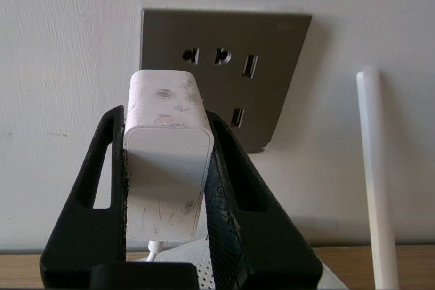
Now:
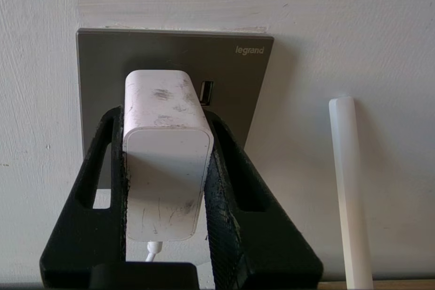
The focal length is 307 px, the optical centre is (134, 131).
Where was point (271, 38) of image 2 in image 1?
[309, 16]
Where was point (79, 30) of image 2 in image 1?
[143, 10]
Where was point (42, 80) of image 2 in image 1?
[104, 56]
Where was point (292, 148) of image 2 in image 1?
[322, 118]
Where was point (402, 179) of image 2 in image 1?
[423, 148]
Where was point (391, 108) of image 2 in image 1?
[414, 80]
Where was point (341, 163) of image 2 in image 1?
[368, 129]
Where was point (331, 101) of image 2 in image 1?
[358, 74]
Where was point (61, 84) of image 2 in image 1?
[121, 59]
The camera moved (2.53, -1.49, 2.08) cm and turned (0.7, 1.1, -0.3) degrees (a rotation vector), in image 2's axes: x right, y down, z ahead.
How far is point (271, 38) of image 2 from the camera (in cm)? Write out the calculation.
Same point in image 1: (309, 16)
Lens distortion: small
Corrected for the turn = (309, 16) rotated by (-0.7, -1.1, 0.3) degrees = (301, 22)
Parallax in x = 301 − 271 = 30 px
Pixels from centre = 301 − 134 = 167 px
Depth = (focal length × move right − pixels from centre × move ahead) / parallax = (307 × 2.53 − 167 × 2.08) / 30 = (776.71 − 347.36) / 30 = 429.35 / 30 = 14.3 cm
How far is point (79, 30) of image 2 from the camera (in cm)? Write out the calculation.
Same point in image 1: (143, 10)
Lens distortion: small
Corrected for the turn = (143, 10) rotated by (-0.7, -1.1, 0.3) degrees = (138, 14)
Parallax in x = 138 − 79 = 59 px
Pixels from centre = 138 − 134 = 4 px
Depth = (focal length × move right − pixels from centre × move ahead) / parallax = (307 × 2.53 − 4 × 2.08) / 59 = (776.71 − 8.32) / 59 = 768.39 / 59 = 13.0 cm
